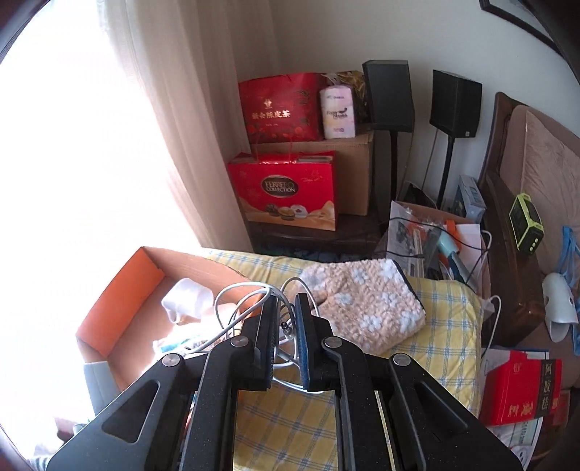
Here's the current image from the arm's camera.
Estimate the camera's range to the surface at (141, 354).
1) 0.564m
2) 0.157m
3) 0.083m
4) 0.297m
Answer:
4
Relative to the camera, is the surface at (231, 302) nearer than the surface at (374, 223)?
1) No
2) Yes
Answer:
2
the surface at (209, 159) vs the surface at (136, 171), which is further away
1) the surface at (209, 159)
2) the surface at (136, 171)
Answer:
1
Given 0.7m, is the surface at (179, 263) nearer the camera than that?
1) Yes
2) No
Answer:
1
Tell me the distance from the viewpoint to the surface at (193, 175).
1) 0.852m
2) 0.460m
Answer:
2
Please estimate how far the surface at (136, 171) lies from the surface at (231, 302).
1) 0.340m
2) 0.205m
Answer:
1
